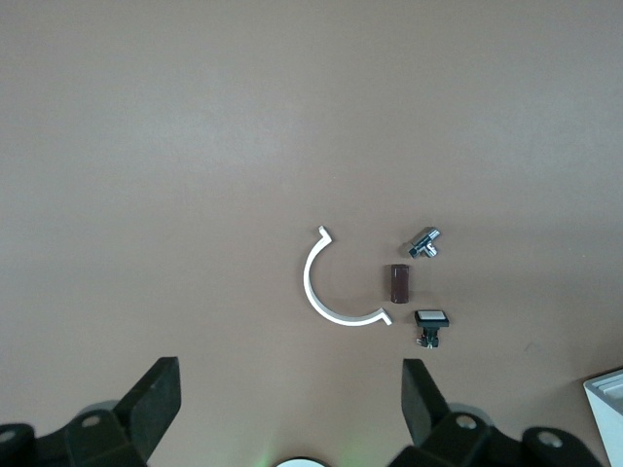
Determine the distance from the spot at pixel (537,300) to the spot at pixel (482,285). I need it in inches. Number only.
3.8
Determine the distance from the spot at pixel (256,136) to the spot at pixel (425,117). I need it in inches. Number only.
10.7
Determine the distance from the spot at pixel (420,348) to the spot at pixel (438,284). I need it in inches. Number only.
4.7
I'd like the distance from the camera to the spot at pixel (482,285). I need it in inches. Number only.
24.9
What's the range from the camera to the spot at pixel (302,322), in inches? Number only.
26.1
distance from camera to the spot at pixel (420,348), in inches? Number only.
25.9
